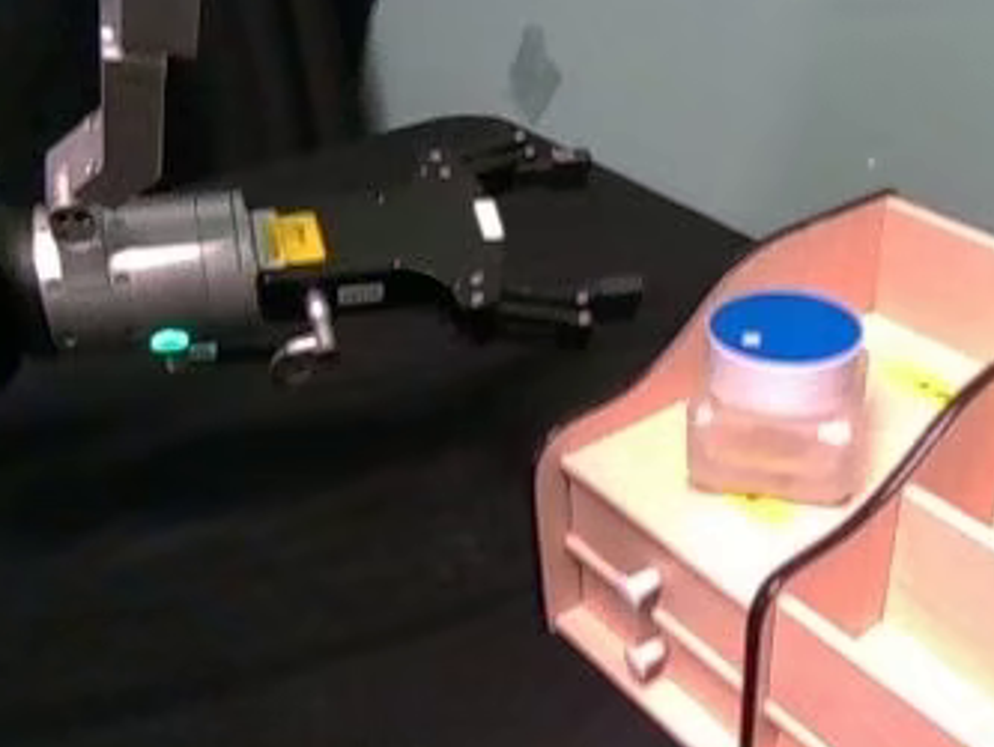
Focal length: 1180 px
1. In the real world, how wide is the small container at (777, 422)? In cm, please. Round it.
Roughly 6 centimetres.
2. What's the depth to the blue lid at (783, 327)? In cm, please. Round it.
Roughly 40 centimetres.
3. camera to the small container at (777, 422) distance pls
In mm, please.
Roughly 389 millimetres.
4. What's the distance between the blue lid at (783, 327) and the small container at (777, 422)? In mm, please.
Roughly 34 millimetres.
